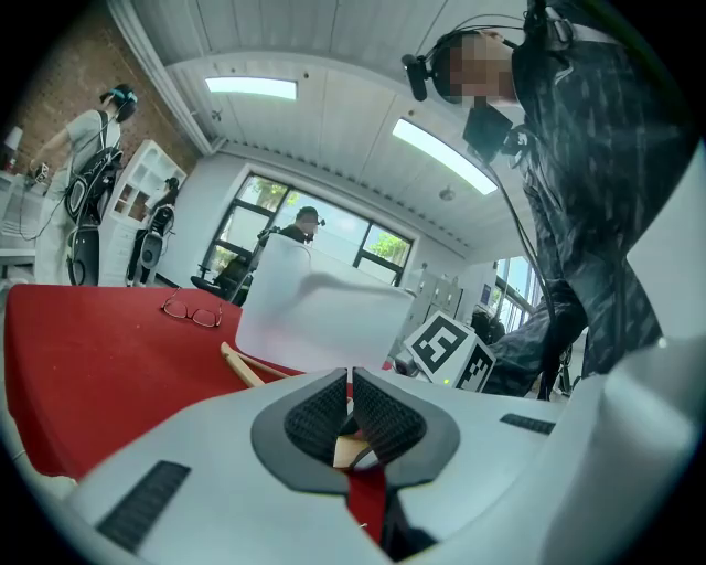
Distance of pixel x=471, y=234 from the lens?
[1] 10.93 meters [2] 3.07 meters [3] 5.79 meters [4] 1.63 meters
[2]
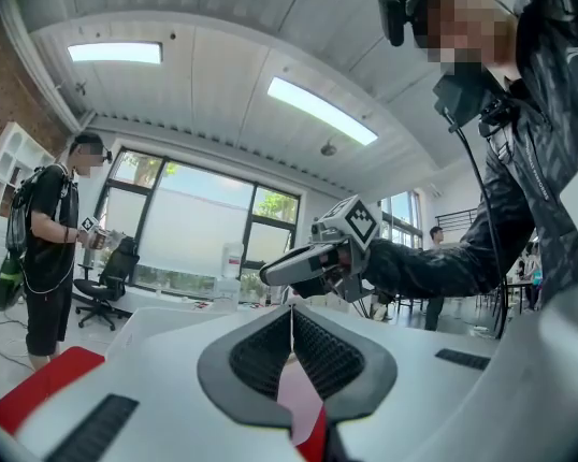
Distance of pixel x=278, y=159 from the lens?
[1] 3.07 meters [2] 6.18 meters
[1]
